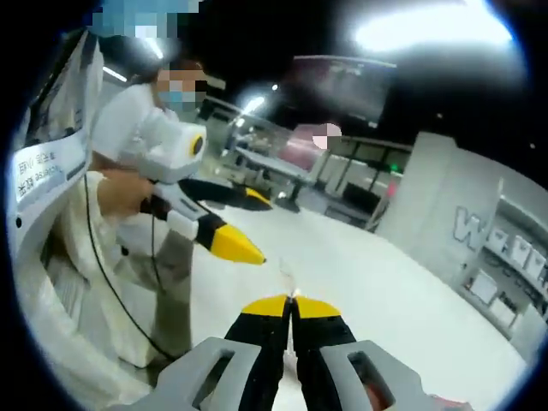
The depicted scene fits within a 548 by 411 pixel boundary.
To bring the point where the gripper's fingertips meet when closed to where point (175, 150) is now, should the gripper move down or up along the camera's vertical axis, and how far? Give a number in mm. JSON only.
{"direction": "up", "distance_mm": 120}

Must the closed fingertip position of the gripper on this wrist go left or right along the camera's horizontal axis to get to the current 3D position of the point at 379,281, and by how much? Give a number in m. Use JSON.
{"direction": "right", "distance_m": 0.226}

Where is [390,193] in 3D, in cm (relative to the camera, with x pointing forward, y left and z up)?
(257.2, -172.2, 31.5)

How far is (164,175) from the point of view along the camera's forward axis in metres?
0.158

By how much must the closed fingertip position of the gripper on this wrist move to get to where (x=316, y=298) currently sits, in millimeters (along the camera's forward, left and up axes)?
(108, -34, -67)

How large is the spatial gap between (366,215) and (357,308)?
9.057ft

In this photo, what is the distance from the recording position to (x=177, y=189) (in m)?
0.175

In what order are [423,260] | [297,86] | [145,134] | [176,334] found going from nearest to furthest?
[145,134], [176,334], [297,86], [423,260]

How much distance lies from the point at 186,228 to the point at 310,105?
30.47 inches

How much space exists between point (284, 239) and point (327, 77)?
2.481 ft

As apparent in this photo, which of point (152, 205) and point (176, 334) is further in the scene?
point (176, 334)

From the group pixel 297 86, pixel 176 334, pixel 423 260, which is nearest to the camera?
pixel 176 334

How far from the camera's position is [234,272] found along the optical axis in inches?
8.51

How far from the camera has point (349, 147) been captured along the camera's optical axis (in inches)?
171.12

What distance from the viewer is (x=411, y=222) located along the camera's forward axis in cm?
228.7

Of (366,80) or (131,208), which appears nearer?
(131,208)

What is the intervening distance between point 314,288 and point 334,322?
197 millimetres

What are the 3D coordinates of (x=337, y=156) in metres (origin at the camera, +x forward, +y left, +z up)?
(4.636, -1.452, 1.534)

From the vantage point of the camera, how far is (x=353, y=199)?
3.337m

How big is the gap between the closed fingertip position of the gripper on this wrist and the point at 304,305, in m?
0.033

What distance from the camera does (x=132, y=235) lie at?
0.399 meters

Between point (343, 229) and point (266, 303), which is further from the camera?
point (343, 229)

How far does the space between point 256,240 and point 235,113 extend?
4.856 m

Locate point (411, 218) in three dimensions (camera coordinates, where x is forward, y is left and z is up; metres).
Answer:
(2.297, -1.949, -0.096)

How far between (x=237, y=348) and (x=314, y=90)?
0.901 m

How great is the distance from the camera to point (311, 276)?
0.950ft

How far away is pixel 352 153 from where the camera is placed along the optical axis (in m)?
4.255
